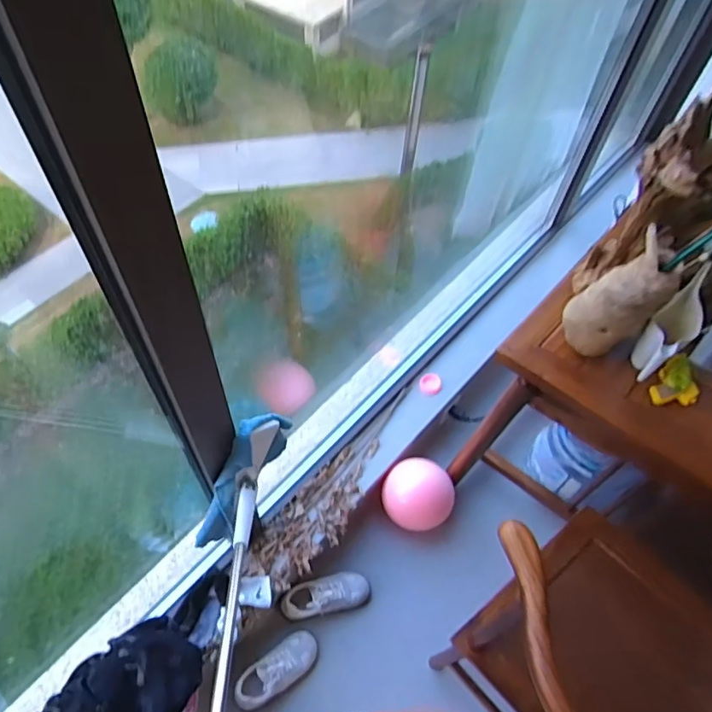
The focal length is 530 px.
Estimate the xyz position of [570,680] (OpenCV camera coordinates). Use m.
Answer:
(0.466, 0.730, 1.180)

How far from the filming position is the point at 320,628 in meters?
1.342

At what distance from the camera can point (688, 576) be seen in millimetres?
1344

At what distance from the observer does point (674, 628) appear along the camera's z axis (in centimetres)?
106.8

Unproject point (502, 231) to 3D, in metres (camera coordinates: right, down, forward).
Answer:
(0.469, -0.398, 1.969)

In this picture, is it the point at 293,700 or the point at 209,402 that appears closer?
the point at 209,402

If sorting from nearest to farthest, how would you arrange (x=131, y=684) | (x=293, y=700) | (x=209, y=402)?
(x=209, y=402) → (x=131, y=684) → (x=293, y=700)

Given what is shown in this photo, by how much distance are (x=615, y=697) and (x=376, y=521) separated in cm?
65.3

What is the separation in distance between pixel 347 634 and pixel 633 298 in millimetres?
1034

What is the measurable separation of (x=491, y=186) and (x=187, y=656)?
69.84 inches

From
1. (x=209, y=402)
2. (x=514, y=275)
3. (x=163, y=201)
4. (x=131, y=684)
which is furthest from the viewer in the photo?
(x=514, y=275)

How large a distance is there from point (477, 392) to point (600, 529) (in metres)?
0.547

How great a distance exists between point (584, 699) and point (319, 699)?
1.986 feet

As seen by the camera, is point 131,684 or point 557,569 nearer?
point 131,684

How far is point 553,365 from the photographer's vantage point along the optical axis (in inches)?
42.63

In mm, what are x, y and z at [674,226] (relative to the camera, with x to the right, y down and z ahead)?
(505, -198, 992)

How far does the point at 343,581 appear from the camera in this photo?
1369 millimetres

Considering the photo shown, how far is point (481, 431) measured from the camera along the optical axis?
52.14 inches

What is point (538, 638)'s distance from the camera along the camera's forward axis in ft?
2.312

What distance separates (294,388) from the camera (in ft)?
5.449

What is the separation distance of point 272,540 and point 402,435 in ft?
1.598

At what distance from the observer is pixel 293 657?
1.244 meters

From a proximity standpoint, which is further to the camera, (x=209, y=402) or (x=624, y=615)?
(x=624, y=615)
